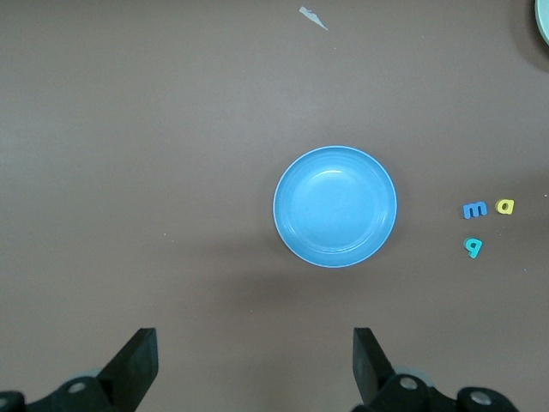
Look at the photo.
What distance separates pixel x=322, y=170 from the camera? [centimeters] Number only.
54.1
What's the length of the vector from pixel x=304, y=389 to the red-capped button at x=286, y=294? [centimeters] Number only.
not in this picture
